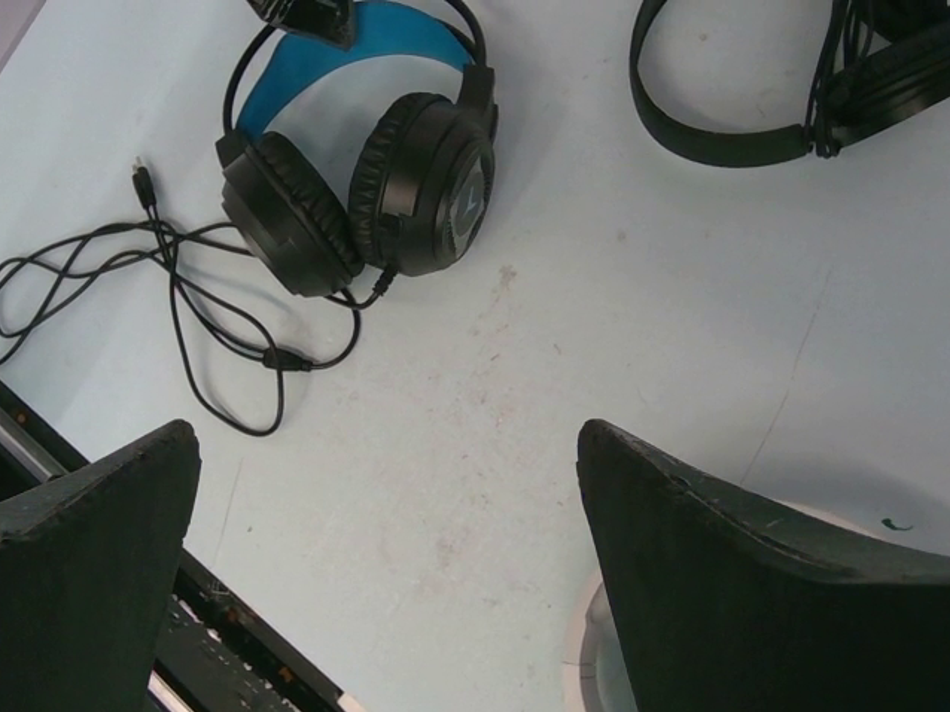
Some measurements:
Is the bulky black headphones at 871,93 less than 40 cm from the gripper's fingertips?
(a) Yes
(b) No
a
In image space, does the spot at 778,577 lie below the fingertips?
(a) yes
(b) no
a
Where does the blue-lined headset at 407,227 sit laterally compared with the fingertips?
Right: 1.1 cm
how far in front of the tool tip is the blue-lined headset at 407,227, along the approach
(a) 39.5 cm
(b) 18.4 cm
b
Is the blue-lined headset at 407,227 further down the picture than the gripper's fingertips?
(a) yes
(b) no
b
